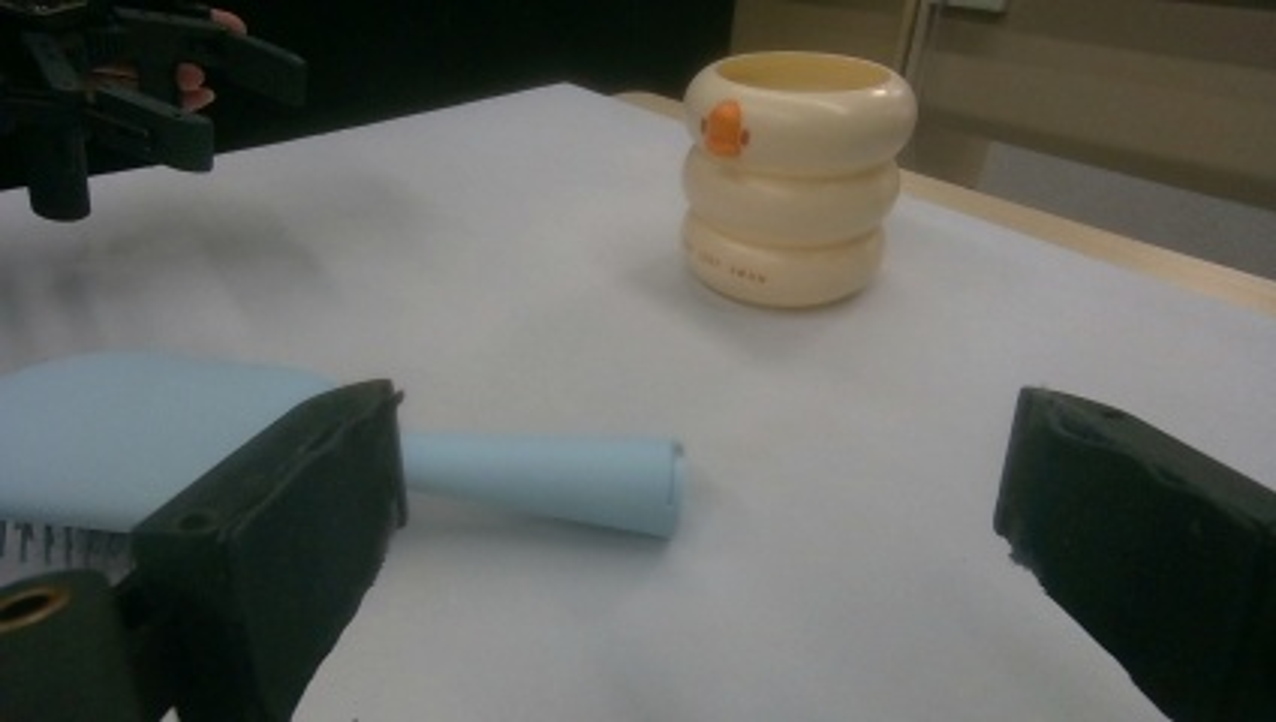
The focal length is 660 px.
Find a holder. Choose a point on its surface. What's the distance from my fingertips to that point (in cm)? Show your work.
Where the fingertips would meet: pixel (688, 399), depth: about 11.2 cm
Holder: pixel (795, 172), depth: about 27.3 cm
Forward = object depth - fingertip depth = 27.3 - 11.2 = 16.1 cm
Right of the fingertips: about 5.7 cm
Down from the fingertips: about -8.5 cm
Total distance = sqrt(forward^2 + right^2 + down^2) = sqrt(16.1^2 + 5.7^2 + (-8.5)^2) = 19.1 cm
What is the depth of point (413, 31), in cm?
119.1
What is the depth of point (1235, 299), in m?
0.360
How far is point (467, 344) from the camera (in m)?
0.297
